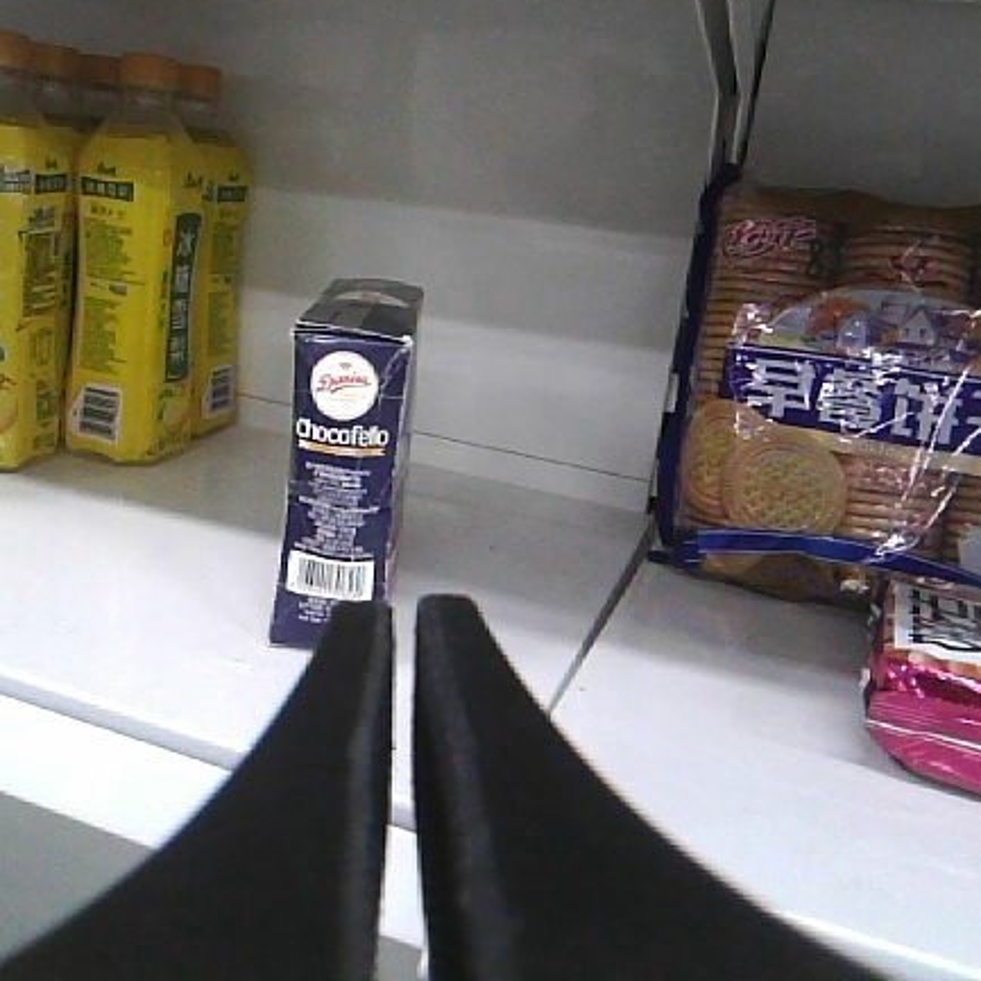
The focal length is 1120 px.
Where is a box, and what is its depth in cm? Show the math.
Location: (356, 336)
Edge pixels: (290, 458), (405, 469)
Span in the image = sqrt((405 - 290)**2 + (469 - 458)**2) = 116 px
True span ~ 4.2 cm
Distance = focal length * true span / span in the image = 1120 * 4.2 / 116 = 40.6 cm
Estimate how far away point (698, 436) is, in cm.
52.6
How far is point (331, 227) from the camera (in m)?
0.671
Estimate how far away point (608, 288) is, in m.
0.617
